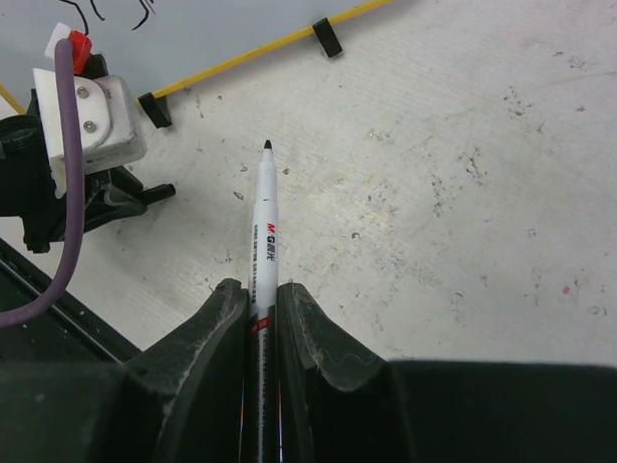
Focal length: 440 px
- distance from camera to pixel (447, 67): 35.1 centimeters
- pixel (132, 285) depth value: 37.1 centimeters
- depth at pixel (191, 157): 37.8 centimeters
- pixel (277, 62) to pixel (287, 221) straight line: 14.0 centimeters
